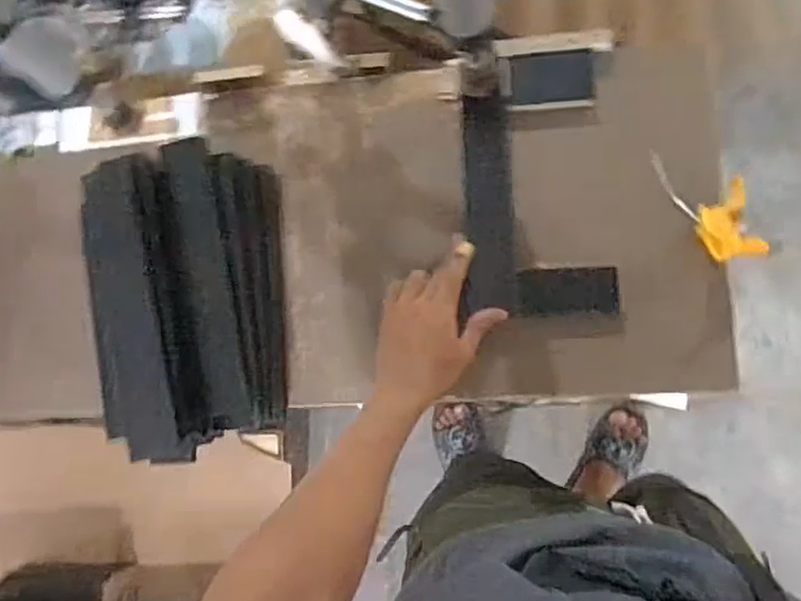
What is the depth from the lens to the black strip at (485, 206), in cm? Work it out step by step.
Opposite edges: (490, 95), (488, 306)
Physical size parallel to the image plane ≈ 23.7 cm
Size in pixels = sqrt((490 - 488)^2 + (306 - 95)^2) = 211 px
Focal length ≈ 650 px
Depth = focal length * physical size / size in pixels = 650 * 23.7 / 211 = 73.0 cm
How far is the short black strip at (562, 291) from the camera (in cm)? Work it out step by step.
Opposite edges: (518, 293), (619, 290)
Physical size parallel to the image plane ≈ 10.9 cm
Size in pixels = sqrt((619 - 518)^2 + (293 - 290)^2) = 101 px
Depth = focal length * physical size / size in pixels = 650 * 10.9 / 101 = 70.1 cm
